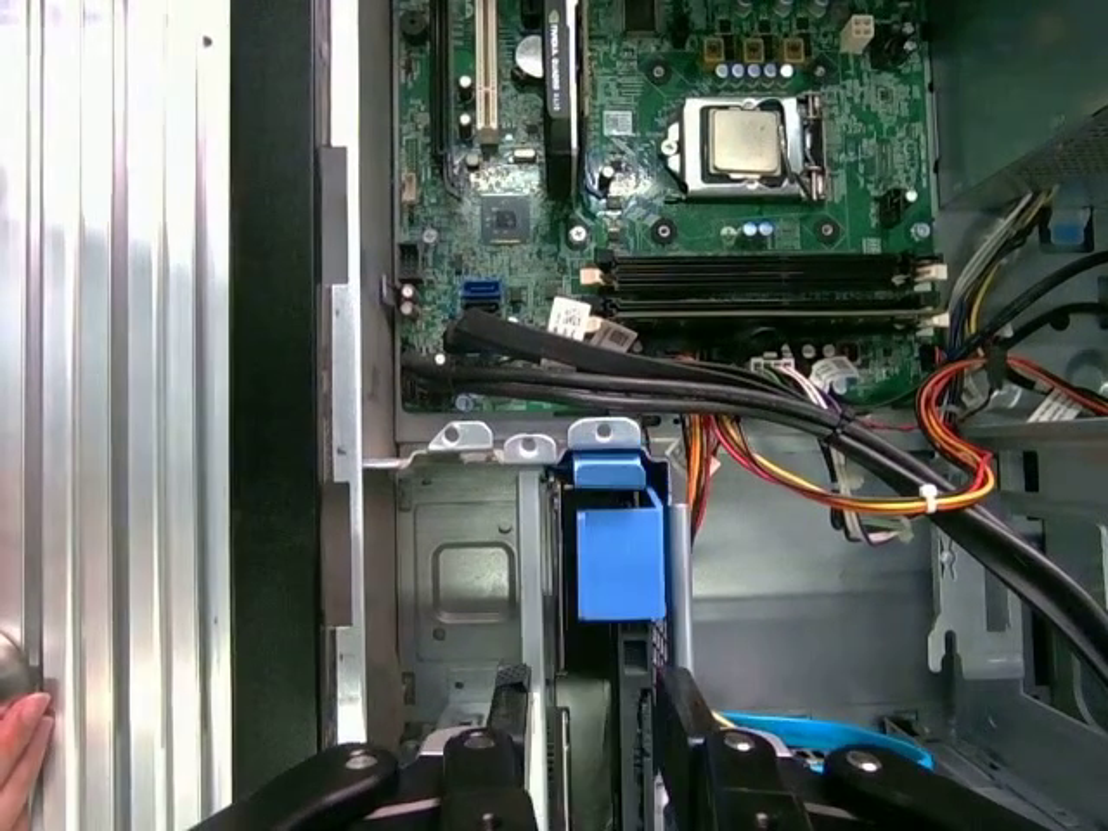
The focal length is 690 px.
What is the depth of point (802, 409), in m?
0.243
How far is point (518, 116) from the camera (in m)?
0.308
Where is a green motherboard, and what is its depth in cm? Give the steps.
Position in the image: (660, 56)
Endpoints: (397, 177), (930, 172)
Span in the image = sqrt((930 - 397)**2 + (177 - 172)**2) = 533 px
Real span ~ 24.4 cm
Distance from the camera = focal length * real span / span in the image = 690 * 24.4 / 533 = 31.6 cm
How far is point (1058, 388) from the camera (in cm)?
26.3
